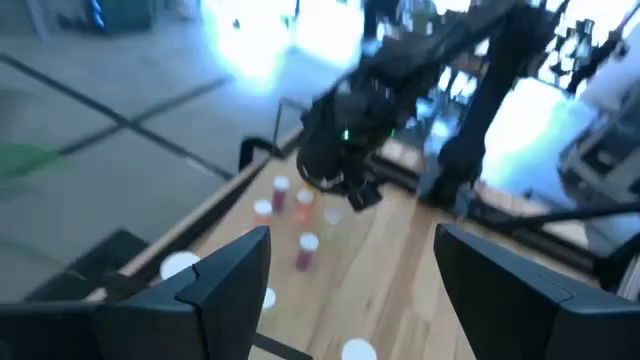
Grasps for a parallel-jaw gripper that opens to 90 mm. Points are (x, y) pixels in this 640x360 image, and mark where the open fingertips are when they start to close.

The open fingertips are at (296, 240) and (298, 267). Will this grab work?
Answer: No

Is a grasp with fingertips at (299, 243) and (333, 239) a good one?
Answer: No

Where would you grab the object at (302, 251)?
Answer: [[286, 257], [323, 254]]

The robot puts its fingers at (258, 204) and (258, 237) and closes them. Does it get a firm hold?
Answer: Yes

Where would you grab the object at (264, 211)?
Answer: [[251, 211], [258, 231]]

